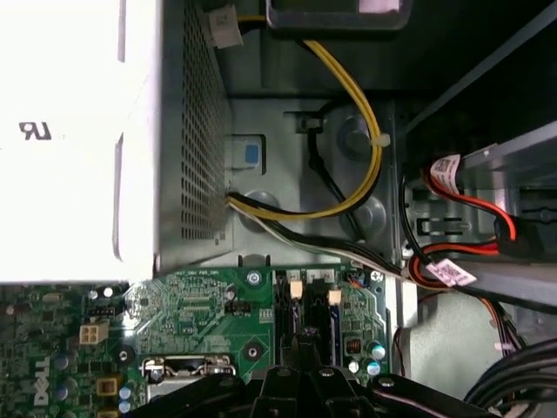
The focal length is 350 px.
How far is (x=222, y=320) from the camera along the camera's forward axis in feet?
0.674

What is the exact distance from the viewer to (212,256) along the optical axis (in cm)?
13.6

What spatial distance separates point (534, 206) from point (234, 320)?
206mm

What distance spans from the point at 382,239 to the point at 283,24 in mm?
172

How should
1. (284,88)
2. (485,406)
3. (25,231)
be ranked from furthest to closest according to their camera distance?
(284,88), (485,406), (25,231)

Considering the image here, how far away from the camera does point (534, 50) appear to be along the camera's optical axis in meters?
0.115

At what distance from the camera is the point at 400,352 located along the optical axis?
213 millimetres

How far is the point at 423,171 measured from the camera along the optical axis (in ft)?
0.580

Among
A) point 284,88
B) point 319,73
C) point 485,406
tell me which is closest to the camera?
point 485,406

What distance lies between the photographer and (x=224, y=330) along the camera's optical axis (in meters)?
0.205

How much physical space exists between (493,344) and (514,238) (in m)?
0.130

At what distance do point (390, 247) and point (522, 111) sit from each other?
116 millimetres

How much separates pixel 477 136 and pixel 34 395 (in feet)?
0.890

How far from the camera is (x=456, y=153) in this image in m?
0.155

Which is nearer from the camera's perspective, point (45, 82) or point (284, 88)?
point (45, 82)

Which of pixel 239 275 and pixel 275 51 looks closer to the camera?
pixel 275 51

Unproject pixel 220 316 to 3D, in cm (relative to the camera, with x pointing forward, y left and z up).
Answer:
(20.6, 3.4, -6.1)

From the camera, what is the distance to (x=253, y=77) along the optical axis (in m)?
0.198

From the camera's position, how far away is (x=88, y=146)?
0.067 meters

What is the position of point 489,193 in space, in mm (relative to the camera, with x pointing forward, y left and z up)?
(223, -139, 13)

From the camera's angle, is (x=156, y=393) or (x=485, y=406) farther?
(x=156, y=393)

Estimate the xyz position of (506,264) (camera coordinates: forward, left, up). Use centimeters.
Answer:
(13.8, -9.2, -2.0)

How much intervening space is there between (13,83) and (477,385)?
0.206 m
